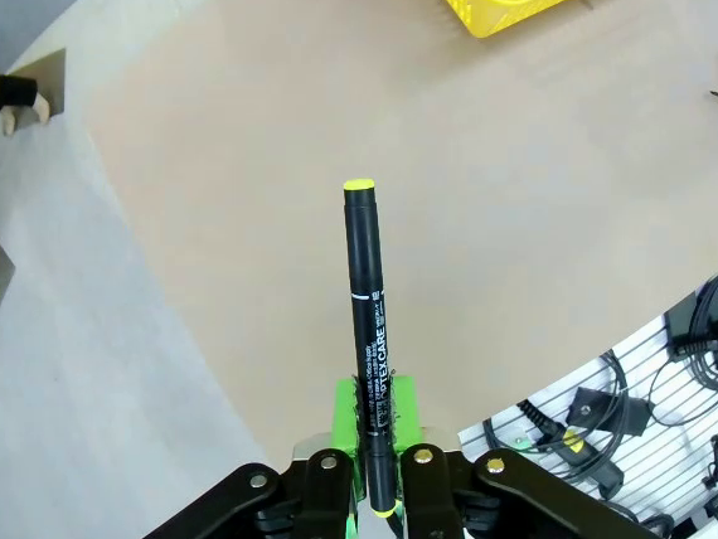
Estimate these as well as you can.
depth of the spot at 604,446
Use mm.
Its depth is about 604 millimeters.
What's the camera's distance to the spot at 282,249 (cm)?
49.3 centimeters or so.
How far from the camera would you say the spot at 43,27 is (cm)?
Somewhere near 139.7 centimeters.
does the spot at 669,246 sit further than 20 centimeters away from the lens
Yes
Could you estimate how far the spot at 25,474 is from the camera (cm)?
Roughly 168.7 centimeters.
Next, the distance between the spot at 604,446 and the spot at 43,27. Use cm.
approx 229.5 centimeters
